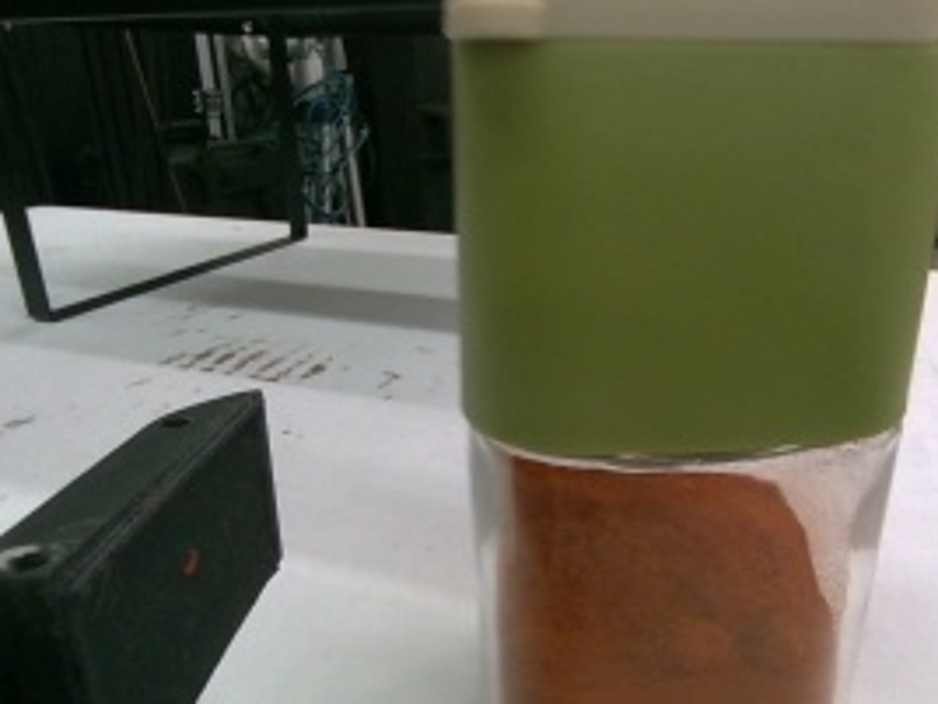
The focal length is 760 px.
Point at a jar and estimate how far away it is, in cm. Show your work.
Pixel: (694, 380)
Edge pixels: (463, 381), (908, 381)
Apparent size = 908 - 463 = 445 px
Real size ≈ 5.6 cm
Distance from the camera = focal length · real size / apparent size = 760 · 5.6 / 445 = 9.6 cm
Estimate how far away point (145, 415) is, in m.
0.27
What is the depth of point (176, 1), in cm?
29.6
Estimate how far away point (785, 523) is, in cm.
9.8
